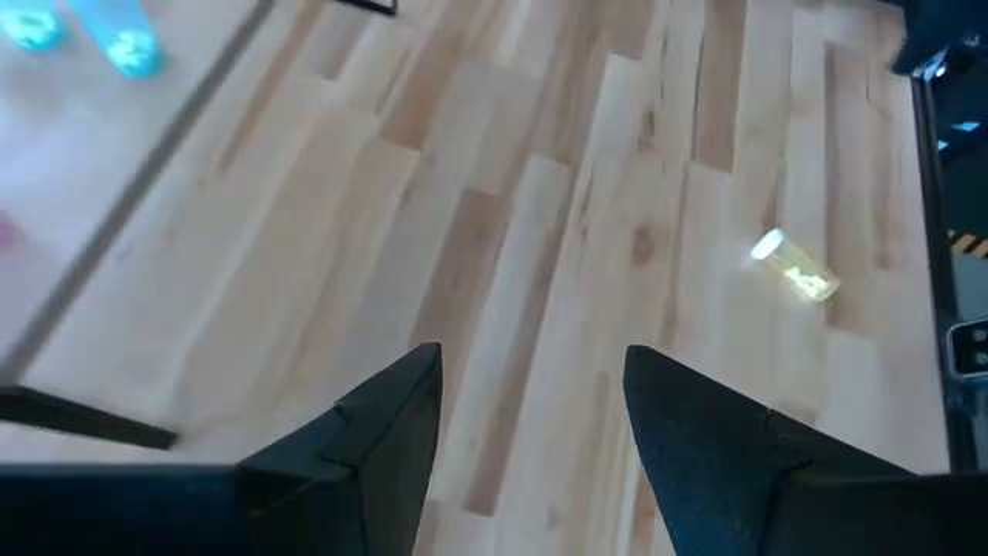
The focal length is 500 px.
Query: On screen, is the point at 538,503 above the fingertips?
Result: no
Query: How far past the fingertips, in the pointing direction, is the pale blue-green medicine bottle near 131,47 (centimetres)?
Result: 14.9 centimetres
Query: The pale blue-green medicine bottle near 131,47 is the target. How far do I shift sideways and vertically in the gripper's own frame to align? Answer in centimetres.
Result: 17.6 centimetres left and 7.9 centimetres up
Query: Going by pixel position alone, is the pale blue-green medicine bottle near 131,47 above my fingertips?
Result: yes
